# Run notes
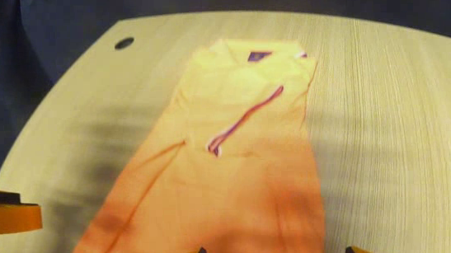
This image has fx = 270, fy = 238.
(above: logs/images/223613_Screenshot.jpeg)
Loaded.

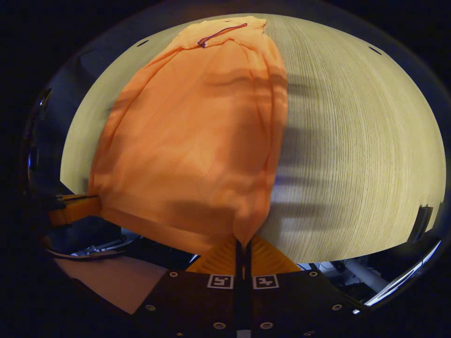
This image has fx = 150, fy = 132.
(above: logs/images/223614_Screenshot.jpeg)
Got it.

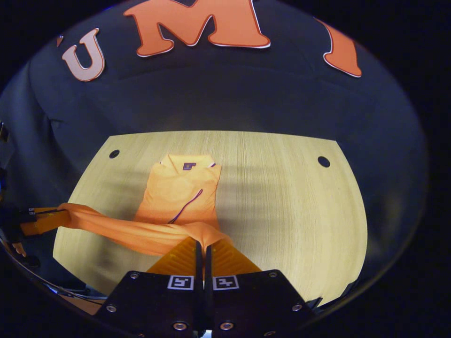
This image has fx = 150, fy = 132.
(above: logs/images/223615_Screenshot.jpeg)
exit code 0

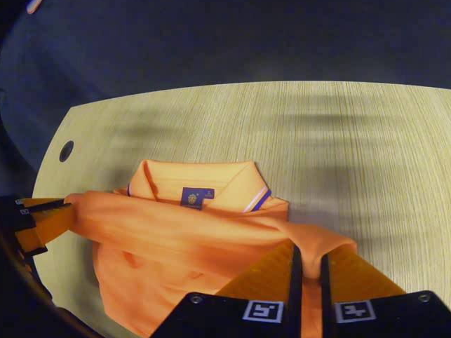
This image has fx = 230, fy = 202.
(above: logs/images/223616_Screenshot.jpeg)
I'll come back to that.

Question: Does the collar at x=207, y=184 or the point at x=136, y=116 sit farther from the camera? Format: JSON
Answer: {"value": "point at x=136, y=116"}

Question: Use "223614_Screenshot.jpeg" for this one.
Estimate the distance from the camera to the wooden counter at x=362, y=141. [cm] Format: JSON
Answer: {"value_cm": 11.1}

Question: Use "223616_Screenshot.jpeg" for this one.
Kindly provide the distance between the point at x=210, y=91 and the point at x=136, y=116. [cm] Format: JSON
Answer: {"value_cm": 14.1}

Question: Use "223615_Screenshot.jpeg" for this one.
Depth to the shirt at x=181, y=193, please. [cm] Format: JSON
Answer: {"value_cm": 39.0}

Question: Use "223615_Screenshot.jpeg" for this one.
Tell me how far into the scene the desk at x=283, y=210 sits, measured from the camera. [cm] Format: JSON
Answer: {"value_cm": 35.4}

